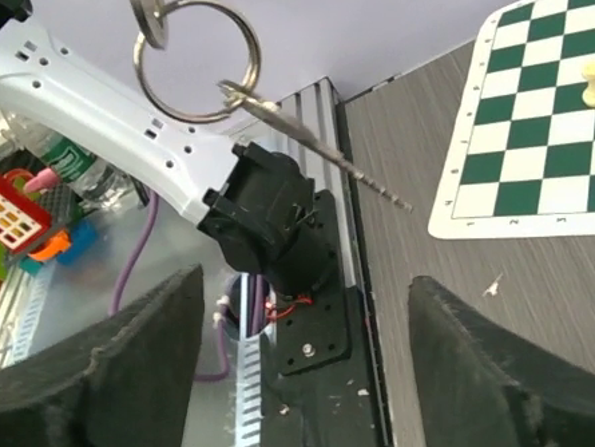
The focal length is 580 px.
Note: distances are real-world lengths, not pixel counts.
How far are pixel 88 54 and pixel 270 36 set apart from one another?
0.742 feet

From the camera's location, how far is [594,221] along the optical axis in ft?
1.41

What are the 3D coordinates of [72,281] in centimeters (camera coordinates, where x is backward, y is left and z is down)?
(-80.1, 30.8, 8.0)

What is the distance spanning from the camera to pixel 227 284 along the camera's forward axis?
2.022 ft

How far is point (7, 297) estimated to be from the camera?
870mm

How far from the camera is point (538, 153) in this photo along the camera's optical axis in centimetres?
49.7

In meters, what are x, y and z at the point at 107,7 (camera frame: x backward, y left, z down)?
(-0.676, 0.222, -0.253)

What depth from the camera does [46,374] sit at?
0.263 ft

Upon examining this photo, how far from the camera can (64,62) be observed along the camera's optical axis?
1.377 ft

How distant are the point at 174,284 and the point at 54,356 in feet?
0.13

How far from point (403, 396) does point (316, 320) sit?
109 mm

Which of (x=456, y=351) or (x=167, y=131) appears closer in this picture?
(x=456, y=351)

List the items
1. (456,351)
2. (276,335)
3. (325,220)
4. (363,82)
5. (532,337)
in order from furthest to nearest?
(363,82)
(325,220)
(276,335)
(532,337)
(456,351)

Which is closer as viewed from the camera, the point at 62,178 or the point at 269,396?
the point at 269,396

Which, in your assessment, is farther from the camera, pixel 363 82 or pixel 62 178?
pixel 62 178

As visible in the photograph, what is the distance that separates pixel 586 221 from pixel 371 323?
7.46 inches

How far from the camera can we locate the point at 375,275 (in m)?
0.52

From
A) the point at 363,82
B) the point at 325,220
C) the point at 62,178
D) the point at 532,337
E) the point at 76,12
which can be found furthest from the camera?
the point at 62,178

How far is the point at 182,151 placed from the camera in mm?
428

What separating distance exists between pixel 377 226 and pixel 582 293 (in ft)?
0.66

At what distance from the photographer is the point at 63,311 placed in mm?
771

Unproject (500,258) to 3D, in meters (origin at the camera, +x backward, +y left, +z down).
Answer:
(-0.459, -0.163, 0.028)

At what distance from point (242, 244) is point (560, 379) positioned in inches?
15.22
